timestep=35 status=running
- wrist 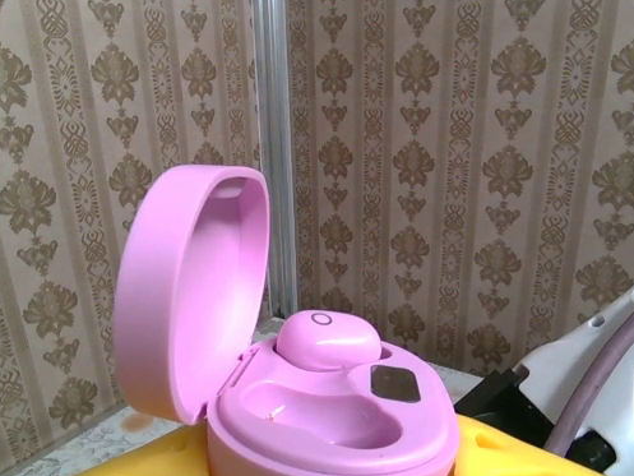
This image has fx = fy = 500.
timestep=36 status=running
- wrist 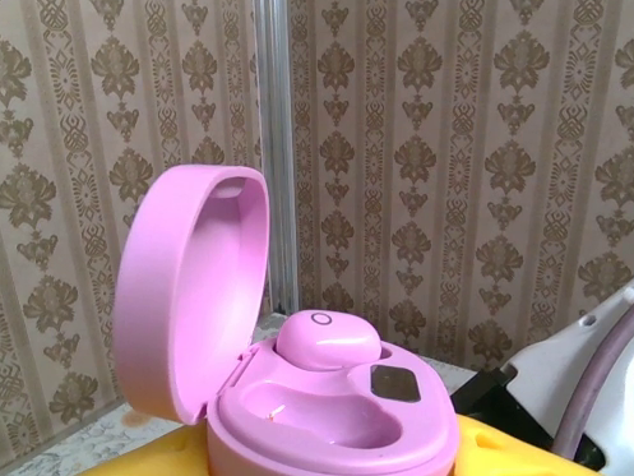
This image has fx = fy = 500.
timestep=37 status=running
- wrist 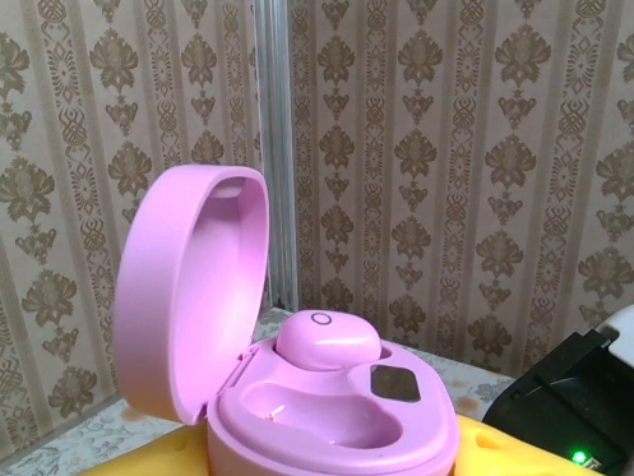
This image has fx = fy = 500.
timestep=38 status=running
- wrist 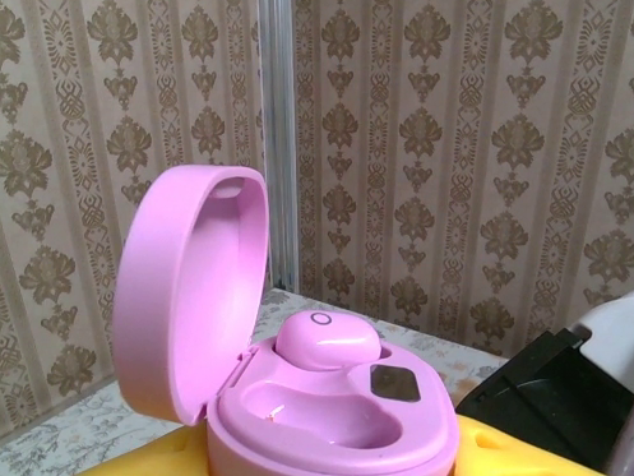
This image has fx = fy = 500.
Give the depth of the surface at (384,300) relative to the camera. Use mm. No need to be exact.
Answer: 875
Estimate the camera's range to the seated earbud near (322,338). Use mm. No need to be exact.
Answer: 93
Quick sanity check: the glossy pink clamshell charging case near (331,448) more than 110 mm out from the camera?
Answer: No.
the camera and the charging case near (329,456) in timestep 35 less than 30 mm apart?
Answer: No.
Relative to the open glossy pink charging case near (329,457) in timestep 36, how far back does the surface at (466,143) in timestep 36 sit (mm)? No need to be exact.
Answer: 654
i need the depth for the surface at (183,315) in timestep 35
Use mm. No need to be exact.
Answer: 86
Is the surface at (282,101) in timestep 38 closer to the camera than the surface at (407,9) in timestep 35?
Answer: No.
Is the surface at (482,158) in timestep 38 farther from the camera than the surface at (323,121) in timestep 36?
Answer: No.
